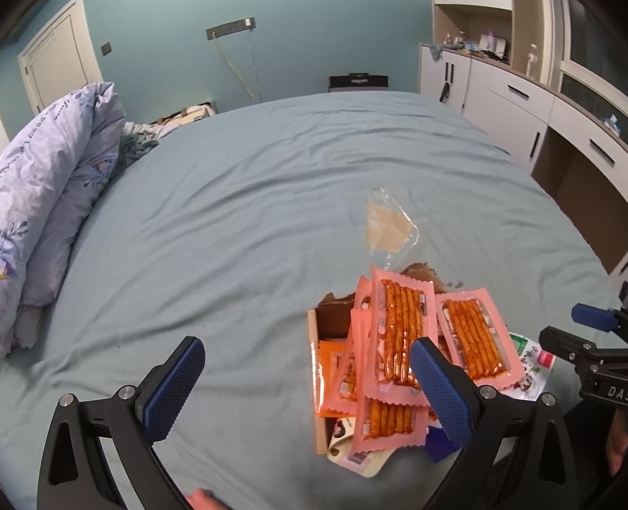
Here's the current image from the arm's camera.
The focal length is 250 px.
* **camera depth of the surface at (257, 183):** 48.4 cm.
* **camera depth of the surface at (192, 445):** 19.7 cm.
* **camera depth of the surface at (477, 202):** 40.7 cm.
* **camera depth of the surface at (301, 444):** 20.2 cm.
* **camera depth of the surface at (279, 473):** 18.0 cm.
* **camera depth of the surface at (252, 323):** 29.6 cm.
